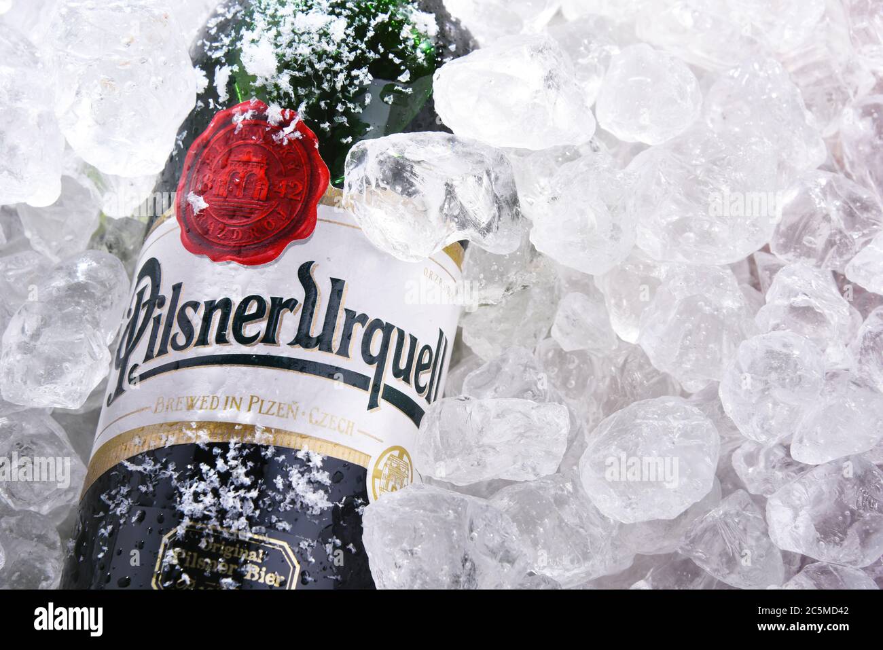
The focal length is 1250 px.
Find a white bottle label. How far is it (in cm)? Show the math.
Position in the image: (282, 352)
Endpoints: (112, 367), (454, 333)
Span in the image = sqrt((454 - 112)**2 + (367 - 333)**2) = 344 px
Physical span ~ 6.9 cm
Distance from the camera = focal length * physical span / span in the image = 1250 * 6.9 / 344 = 25.1 cm
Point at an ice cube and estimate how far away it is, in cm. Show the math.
Position in the image: (432, 193)
Endpoints: (345, 179), (518, 209)
Span in the image = sqrt((518 - 345)**2 + (209 - 179)**2) = 176 px
Physical span ~ 3.6 cm
Distance from the camera = focal length * physical span / span in the image = 1250 * 3.6 / 176 = 25.6 cm
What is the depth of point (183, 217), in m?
0.26
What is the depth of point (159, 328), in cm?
25.5
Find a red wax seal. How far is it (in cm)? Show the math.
Position in the image: (250, 185)
Endpoints: (209, 257), (292, 111)
Span in the image = sqrt((292 - 209)**2 + (257 - 111)**2) = 168 px
Physical span ~ 3.4 cm
Distance from the camera = focal length * physical span / span in the image = 1250 * 3.4 / 168 = 25.3 cm
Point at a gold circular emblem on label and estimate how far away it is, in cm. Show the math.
Position in the image: (391, 471)
Endpoints: (374, 498), (406, 452)
Span in the image = sqrt((406 - 374)**2 + (498 - 452)**2) = 56 px
Physical span ~ 1.2 cm
Distance from the camera = focal length * physical span / span in the image = 1250 * 1.2 / 56 = 26.8 cm
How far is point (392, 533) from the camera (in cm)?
23.8
